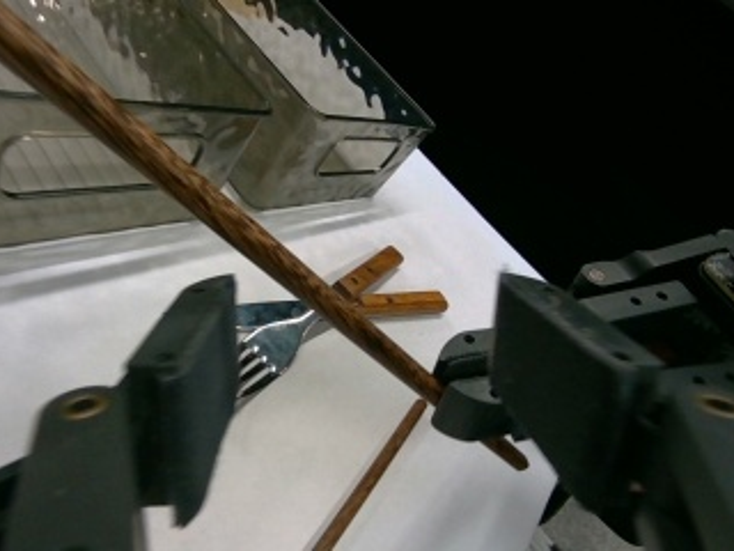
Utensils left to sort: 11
Need to know how much deeper the spot at pixel (675, 246) is than the spot at pixel (65, 508). Use centimetres.
13.6
What distance is the fork @ (269, 334) from the camera at? Use centimetres.
24.4
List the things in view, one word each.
Chopsticks, fork, knife, bins, table, gripper
What's the camera's distance to the spot at pixel (209, 382)? Use centimetres.
7.7
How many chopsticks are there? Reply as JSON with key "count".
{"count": 2}
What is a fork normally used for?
A fork is used for picking up and eating food.
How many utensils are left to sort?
11 utensils
